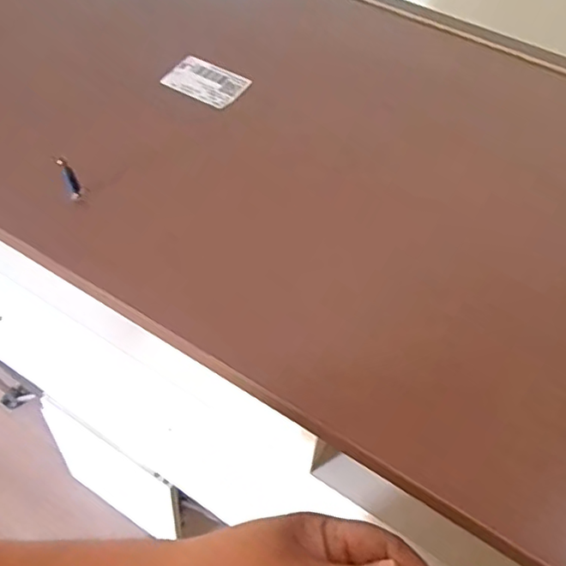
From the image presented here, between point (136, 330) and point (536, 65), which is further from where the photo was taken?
point (136, 330)

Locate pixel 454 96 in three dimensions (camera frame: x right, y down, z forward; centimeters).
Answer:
(15.2, -16.5, 50.7)

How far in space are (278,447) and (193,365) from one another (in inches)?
13.73

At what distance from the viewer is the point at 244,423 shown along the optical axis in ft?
5.584

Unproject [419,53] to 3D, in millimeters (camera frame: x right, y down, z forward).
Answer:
(117, -196, 489)

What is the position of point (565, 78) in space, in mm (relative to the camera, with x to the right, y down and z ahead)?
(244, -177, 496)

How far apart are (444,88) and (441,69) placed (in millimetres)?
16

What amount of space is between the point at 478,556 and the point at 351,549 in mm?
450

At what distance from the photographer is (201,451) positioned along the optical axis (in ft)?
5.536

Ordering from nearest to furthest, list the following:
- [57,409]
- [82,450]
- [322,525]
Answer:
1. [322,525]
2. [57,409]
3. [82,450]

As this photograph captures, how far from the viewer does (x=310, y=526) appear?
1.033 ft

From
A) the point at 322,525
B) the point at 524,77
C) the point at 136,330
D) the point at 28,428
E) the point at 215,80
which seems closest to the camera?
the point at 322,525

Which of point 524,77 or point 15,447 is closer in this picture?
point 524,77

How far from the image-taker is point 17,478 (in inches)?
69.76

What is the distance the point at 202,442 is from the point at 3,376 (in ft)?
1.891

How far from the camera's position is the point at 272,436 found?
1.706 m

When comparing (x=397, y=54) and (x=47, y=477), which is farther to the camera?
(x=47, y=477)

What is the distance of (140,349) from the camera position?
1.581 metres

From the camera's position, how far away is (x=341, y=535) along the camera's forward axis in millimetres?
307

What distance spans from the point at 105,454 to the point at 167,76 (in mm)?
1234

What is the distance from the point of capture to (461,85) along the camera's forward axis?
1.653 feet

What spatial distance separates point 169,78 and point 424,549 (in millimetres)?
592

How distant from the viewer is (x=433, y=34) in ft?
1.593
